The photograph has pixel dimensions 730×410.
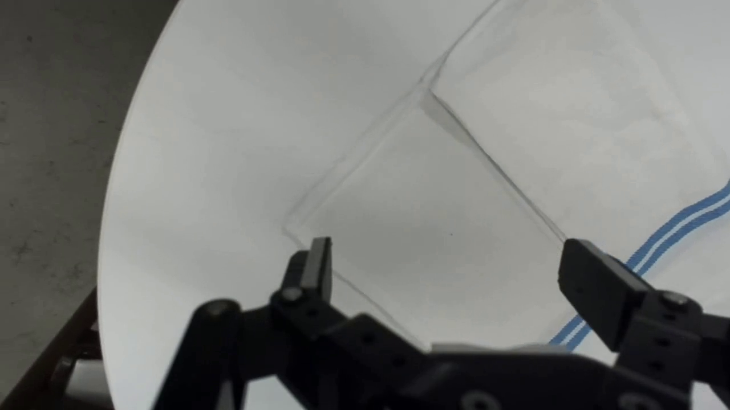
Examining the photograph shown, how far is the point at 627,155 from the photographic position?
331 mm

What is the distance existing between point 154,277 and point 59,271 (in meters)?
0.96

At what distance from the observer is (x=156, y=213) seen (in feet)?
0.95

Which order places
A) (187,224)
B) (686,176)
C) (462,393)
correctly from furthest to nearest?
(686,176), (187,224), (462,393)

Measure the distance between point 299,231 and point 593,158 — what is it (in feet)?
0.77

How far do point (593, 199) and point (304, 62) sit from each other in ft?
0.82

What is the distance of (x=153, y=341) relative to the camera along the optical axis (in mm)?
316

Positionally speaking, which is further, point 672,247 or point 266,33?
point 672,247

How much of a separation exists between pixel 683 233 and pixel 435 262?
0.22m

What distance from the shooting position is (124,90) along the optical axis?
3.073 feet

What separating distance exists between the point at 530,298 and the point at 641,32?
0.22 meters

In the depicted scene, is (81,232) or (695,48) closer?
(695,48)

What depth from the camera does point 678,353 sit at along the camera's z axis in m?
0.09

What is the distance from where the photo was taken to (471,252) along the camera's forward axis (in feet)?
1.09

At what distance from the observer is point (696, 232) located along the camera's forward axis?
361 millimetres

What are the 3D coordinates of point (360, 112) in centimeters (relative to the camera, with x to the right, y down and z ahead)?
(-0.4, -6.6, 29.3)

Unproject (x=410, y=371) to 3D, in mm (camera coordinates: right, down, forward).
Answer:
(9, 32, 82)

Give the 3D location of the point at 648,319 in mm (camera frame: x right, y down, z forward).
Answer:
(69, 28, 102)

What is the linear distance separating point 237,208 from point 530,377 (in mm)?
247

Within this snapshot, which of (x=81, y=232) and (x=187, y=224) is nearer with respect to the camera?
(x=187, y=224)

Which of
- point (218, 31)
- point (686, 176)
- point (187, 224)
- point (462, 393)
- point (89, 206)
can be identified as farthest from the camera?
point (89, 206)

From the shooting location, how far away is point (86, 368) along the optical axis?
0.68 metres

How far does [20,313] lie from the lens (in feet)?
3.47
